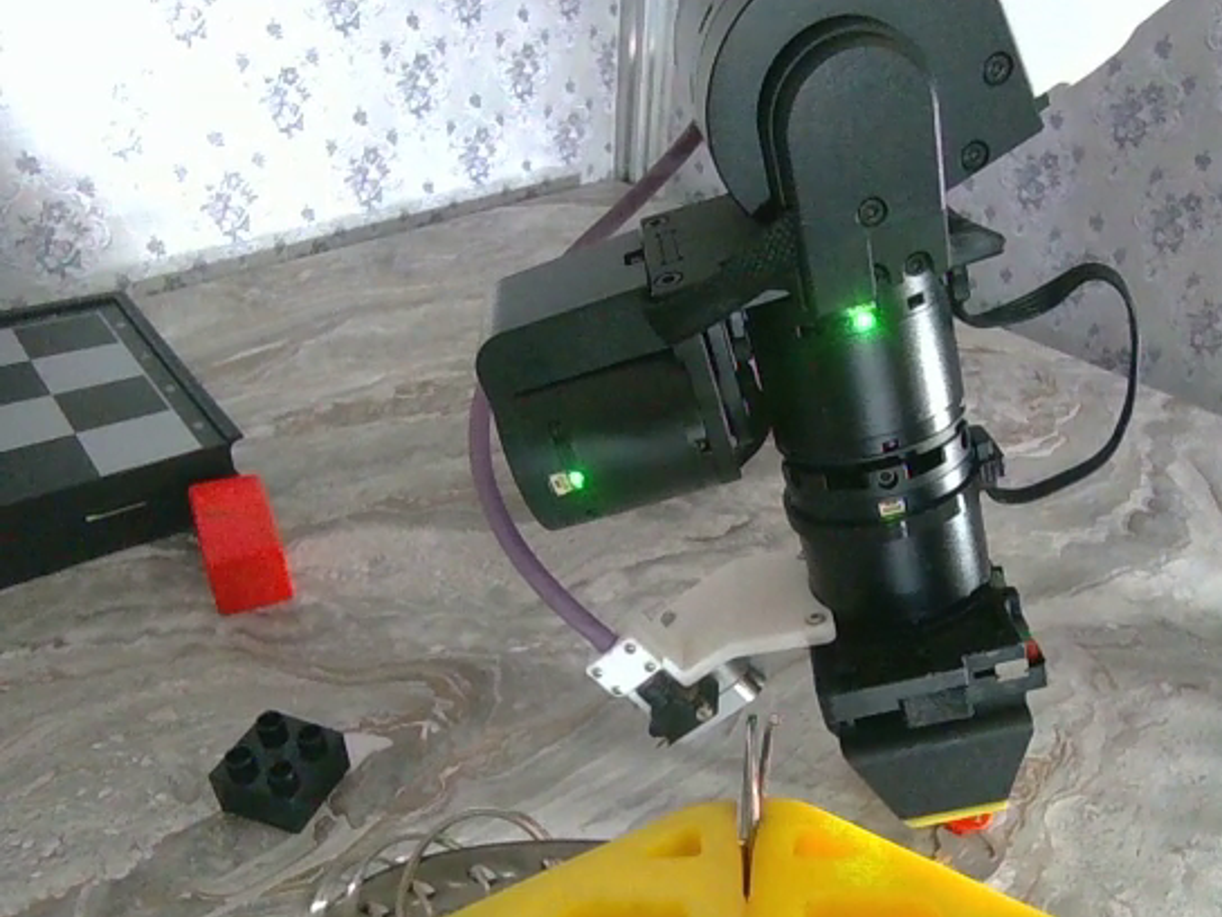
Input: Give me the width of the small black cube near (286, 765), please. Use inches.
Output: 1.4 inches
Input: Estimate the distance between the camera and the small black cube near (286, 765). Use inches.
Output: 11.9 inches
